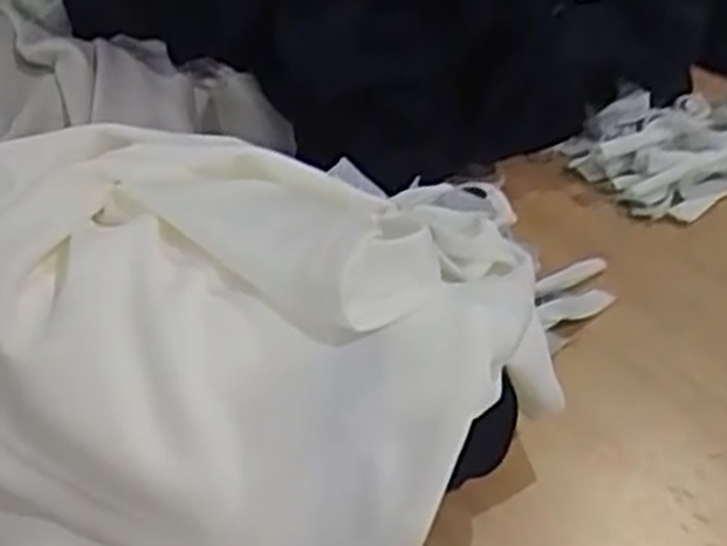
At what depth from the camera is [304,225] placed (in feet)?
1.540

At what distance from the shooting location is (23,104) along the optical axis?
27.66 inches

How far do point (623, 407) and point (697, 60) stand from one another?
0.427 m

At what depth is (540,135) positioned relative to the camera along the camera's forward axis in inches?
32.48

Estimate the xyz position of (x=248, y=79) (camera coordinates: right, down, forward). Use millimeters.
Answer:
(-96, -160, 779)

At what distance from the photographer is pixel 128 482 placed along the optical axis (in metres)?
0.410

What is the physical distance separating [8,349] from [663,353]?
423 mm

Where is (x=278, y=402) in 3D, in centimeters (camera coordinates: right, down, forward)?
(-4.0, 6.0, 42.8)

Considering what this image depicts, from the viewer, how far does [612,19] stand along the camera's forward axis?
84.6 centimetres

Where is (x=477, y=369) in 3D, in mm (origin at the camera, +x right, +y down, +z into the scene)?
(53, 47, 457)

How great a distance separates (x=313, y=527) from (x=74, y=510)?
113mm

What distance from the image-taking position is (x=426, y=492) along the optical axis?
1.469 feet

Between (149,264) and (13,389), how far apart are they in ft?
0.316

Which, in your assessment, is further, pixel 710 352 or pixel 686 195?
pixel 686 195

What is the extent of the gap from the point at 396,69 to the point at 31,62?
0.309 meters

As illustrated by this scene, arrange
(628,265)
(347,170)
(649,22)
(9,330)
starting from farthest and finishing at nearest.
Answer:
(649,22), (628,265), (347,170), (9,330)

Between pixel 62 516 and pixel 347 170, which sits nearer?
pixel 62 516

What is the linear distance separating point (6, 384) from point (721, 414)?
1.398 feet

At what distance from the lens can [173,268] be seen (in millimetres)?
459

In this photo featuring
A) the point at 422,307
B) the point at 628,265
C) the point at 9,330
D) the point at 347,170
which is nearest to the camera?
the point at 9,330

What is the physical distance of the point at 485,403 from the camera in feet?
1.527

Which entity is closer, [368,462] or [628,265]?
[368,462]

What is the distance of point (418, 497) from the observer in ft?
1.464
